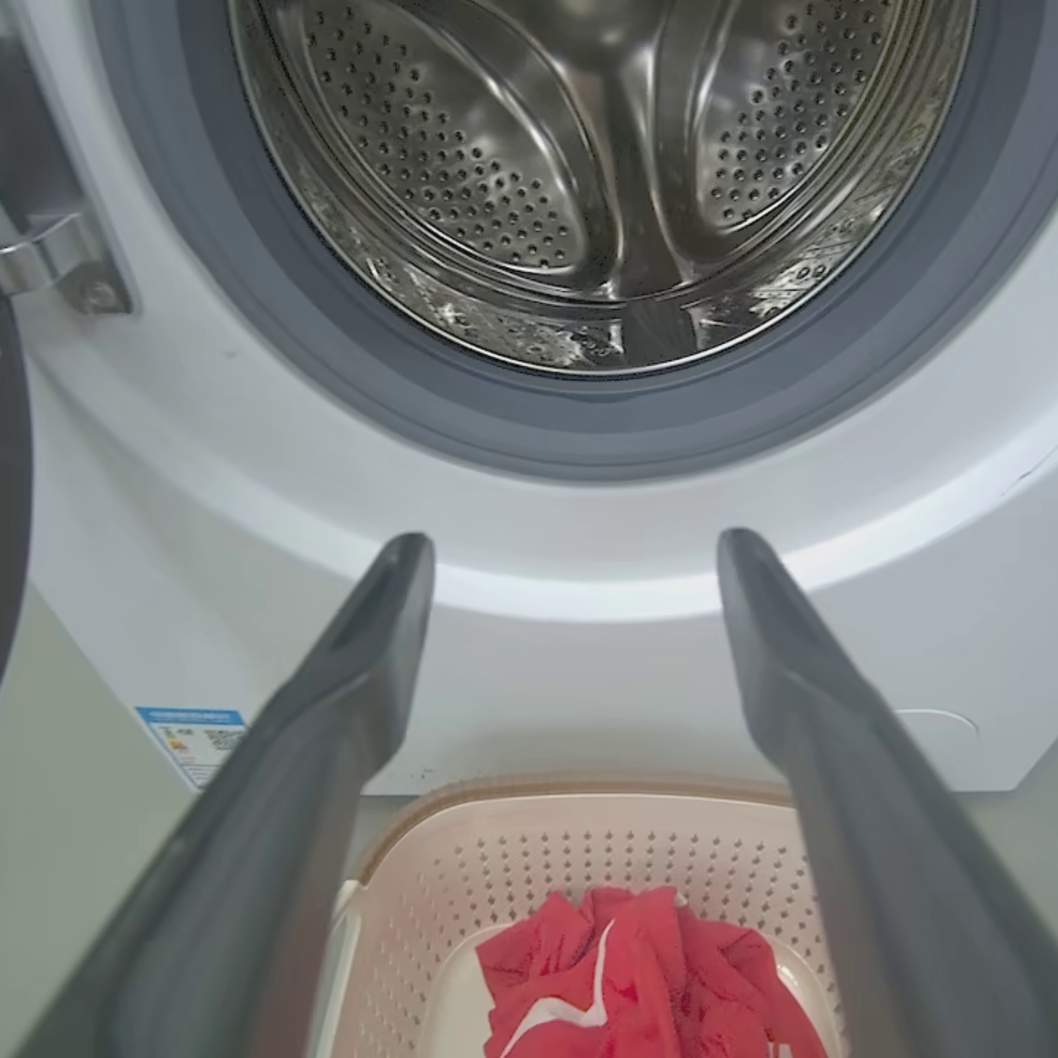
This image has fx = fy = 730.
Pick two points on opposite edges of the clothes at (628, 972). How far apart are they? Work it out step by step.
Real size ≈ 18.4 cm
Edges: (482, 972), (779, 972)
Apparent size = 779 − 482 = 297 px
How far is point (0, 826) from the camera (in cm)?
54.6
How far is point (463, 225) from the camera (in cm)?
67.0
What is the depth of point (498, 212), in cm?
66.0
